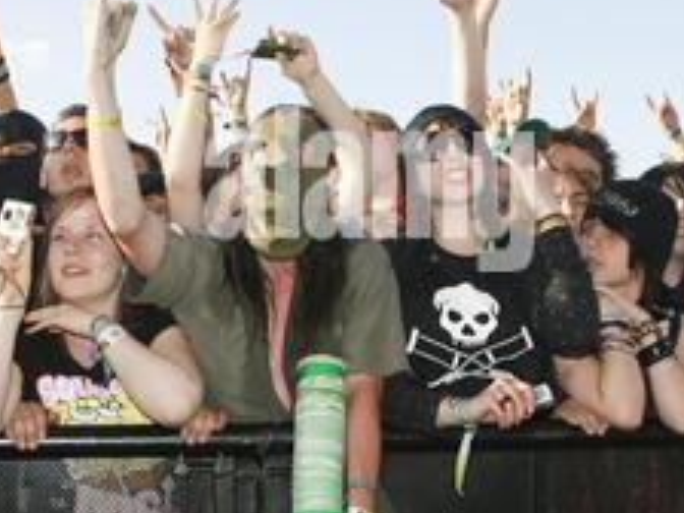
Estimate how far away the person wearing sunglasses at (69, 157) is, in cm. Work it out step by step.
Endpoints: (61, 109), (67, 194)
Actual size ≈ 33.5 cm
Size in pixels = √((67 − 61)² + (194 − 109)²) = 85 px
Focal length ≈ 1430 px
Depth = focal length × actual size / size in pixels = 1430 × 33.5 / 85 = 563.6 cm
